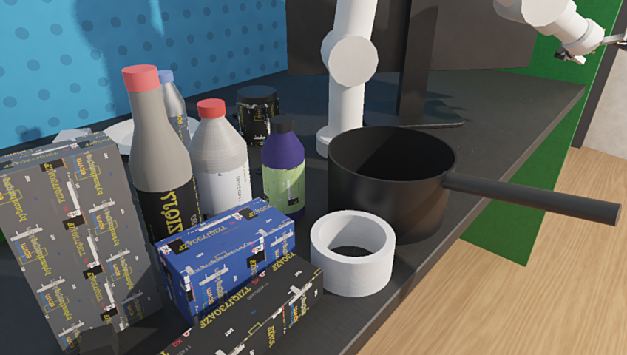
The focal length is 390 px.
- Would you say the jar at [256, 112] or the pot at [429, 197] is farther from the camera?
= jar
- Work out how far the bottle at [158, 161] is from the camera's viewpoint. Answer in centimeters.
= 38.0
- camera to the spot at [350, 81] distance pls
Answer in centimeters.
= 62.5
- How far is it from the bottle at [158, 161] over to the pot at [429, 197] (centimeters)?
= 30.5
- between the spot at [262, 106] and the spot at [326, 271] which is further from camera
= spot at [262, 106]
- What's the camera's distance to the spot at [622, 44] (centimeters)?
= 64.6
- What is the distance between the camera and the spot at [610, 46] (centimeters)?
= 201.4
